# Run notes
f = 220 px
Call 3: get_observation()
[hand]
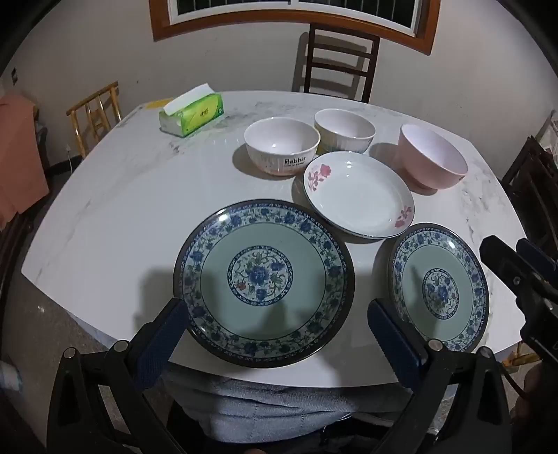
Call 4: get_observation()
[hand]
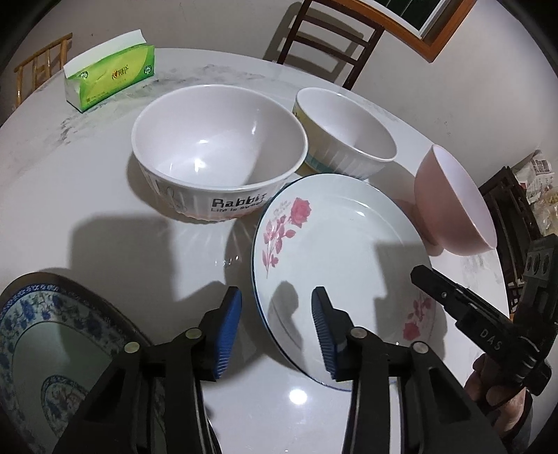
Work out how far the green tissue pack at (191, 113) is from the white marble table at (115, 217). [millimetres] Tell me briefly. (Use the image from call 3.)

About 267 millimetres.

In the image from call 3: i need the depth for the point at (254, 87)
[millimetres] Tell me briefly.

That's 989 millimetres.

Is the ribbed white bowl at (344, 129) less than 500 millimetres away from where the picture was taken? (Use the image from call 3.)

yes

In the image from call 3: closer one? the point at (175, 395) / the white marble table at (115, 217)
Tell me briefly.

the point at (175, 395)

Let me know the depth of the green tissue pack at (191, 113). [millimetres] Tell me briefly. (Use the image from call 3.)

It's about 383 millimetres away.

